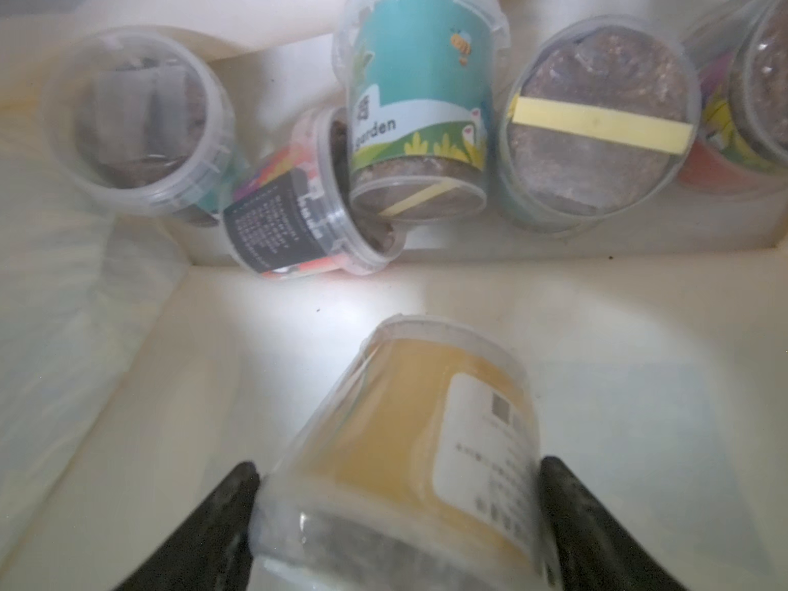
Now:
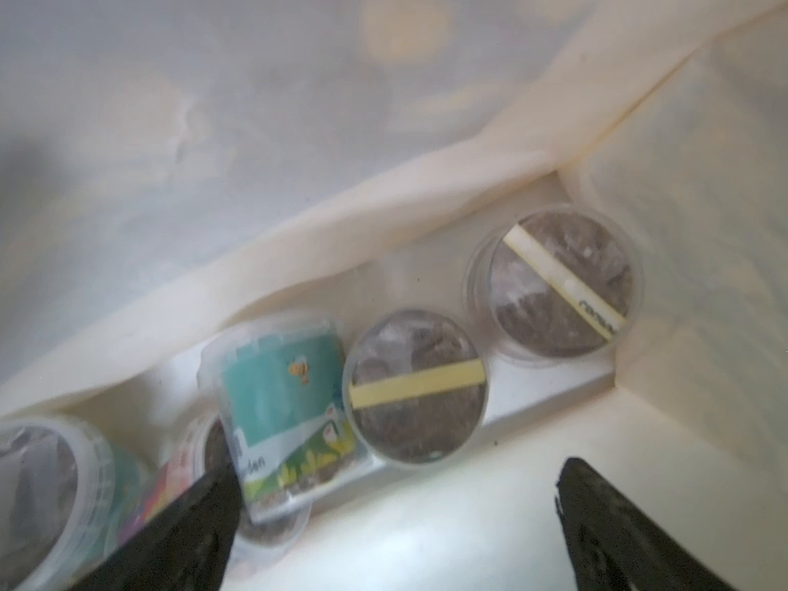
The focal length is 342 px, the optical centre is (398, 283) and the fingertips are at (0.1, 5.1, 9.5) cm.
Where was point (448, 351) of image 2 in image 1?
[655, 101]
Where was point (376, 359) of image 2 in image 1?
[563, 73]
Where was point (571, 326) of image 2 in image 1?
out of view
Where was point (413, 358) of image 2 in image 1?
[607, 92]
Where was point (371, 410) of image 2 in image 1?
[530, 130]
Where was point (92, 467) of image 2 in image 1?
[218, 112]
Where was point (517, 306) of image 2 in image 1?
[783, 73]
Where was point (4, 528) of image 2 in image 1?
[139, 136]
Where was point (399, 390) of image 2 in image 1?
[574, 121]
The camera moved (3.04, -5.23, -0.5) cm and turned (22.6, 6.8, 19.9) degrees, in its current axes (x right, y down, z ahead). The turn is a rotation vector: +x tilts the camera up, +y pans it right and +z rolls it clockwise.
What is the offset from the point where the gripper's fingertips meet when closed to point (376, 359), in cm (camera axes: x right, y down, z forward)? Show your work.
In image 1: (563, 73)
Lens distortion: small, but non-square pixels can throw off triangulation
Depth by eye ≈ 13.6 cm
Right of the camera ≈ -0.9 cm
Down from the camera ≈ 2.8 cm
From the fingertips = (right, down, depth) - fingertips = (-0.9, 2.8, 13.6) - (0.1, 5.1, 9.5) = (-1.0, -2.3, 4.1) cm
Between the fingers? no
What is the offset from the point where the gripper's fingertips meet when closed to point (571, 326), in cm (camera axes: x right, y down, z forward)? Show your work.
In image 1: out of view, so can't triangulate
Depth by eye ≈ 13.5 cm
Right of the camera = (x - centre x) × depth / focal length = (571 - 398) × 13.5 / 342 = 6.8 cm
Down from the camera = (y - centre y) × depth / focal length = (326 - 283) × 13.5 / 342 = 1.7 cm
From the fingertips = (right, down, depth) - fingertips = (6.8, 1.7, 13.5) - (0.1, 5.1, 9.5) = (6.7, -3.4, 4.0) cm
Between the fingers? no
